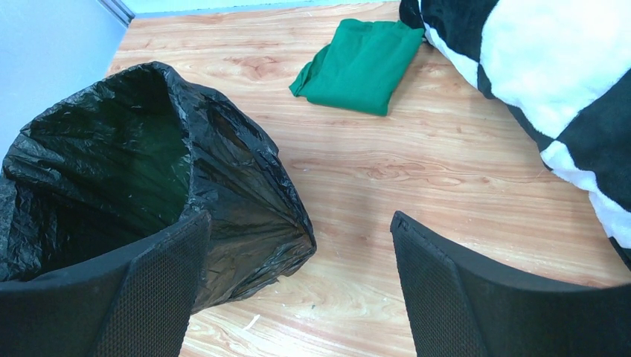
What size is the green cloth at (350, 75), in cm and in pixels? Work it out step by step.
Physical size: about 16.6 cm
Opposite edges: (335, 107), (376, 21)
Size in pixels = sqrt((376 - 335)^2 + (107 - 21)^2) = 95 px
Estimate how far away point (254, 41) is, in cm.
65.9
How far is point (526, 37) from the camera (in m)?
0.323
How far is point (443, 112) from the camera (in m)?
0.484
